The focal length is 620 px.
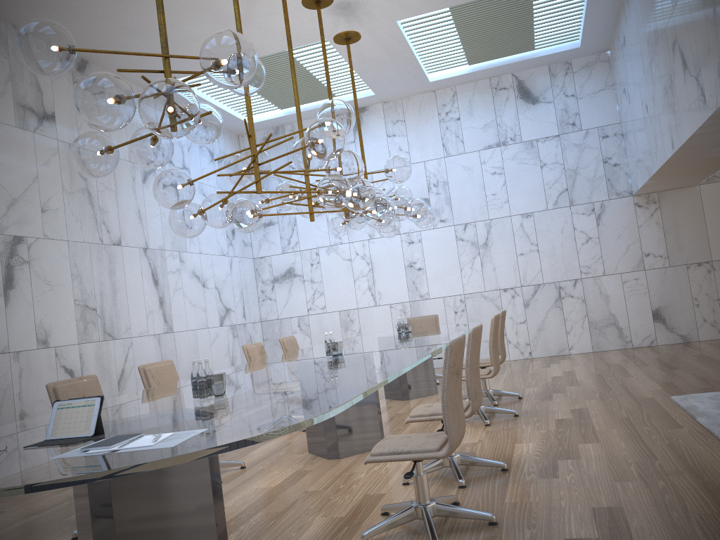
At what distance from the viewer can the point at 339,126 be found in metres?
4.15

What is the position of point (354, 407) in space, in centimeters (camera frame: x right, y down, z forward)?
(-5, 117, 532)

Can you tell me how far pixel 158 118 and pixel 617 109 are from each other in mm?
9481

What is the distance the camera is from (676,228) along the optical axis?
10.2m

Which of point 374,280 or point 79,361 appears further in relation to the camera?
point 374,280

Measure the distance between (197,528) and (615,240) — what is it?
30.6 feet

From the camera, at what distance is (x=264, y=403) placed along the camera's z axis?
9.47 ft

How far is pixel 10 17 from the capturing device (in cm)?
705

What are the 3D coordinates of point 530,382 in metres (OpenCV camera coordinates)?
(2.19, 1.45, 8.01)

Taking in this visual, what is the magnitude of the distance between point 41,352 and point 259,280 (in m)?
5.64

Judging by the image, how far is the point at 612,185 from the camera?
34.4 ft

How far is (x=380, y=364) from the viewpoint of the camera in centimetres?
408

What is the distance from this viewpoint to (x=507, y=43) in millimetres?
9952

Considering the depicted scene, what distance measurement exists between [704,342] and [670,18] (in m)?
5.57

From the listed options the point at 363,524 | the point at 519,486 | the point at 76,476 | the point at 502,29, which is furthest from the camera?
the point at 502,29

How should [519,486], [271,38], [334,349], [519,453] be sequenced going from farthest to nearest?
1. [271,38]
2. [334,349]
3. [519,453]
4. [519,486]

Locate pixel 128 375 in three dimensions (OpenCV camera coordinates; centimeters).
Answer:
(-306, 139, 822)

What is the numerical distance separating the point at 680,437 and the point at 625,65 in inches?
261

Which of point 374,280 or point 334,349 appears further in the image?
point 374,280

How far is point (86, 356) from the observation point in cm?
754

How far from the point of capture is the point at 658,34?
6.98 metres

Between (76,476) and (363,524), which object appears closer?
(76,476)

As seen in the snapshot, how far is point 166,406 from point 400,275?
840 centimetres
